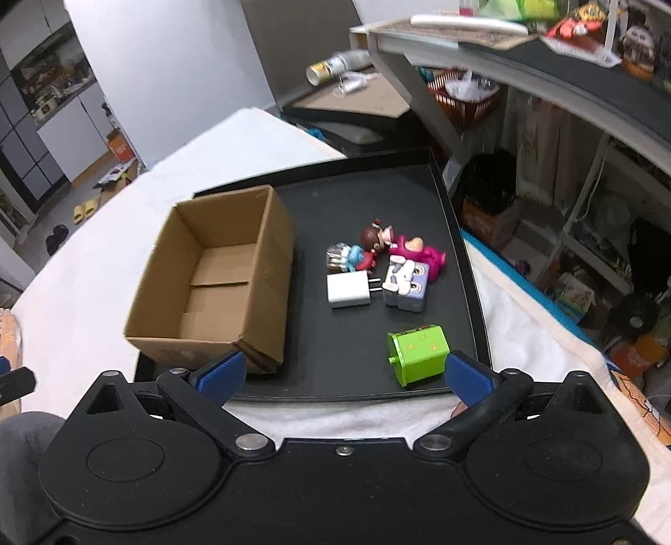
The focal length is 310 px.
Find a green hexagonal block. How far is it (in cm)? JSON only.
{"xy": [418, 354], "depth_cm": 26.1}
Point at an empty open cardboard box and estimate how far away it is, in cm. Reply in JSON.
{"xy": [217, 285], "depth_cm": 38.4}
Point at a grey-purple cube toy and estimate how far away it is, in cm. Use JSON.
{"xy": [406, 286], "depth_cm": 30.9}
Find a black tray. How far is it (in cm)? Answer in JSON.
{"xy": [377, 197], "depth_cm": 43.0}
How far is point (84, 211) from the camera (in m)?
1.469
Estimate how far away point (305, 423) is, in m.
0.277
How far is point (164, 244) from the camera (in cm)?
33.5
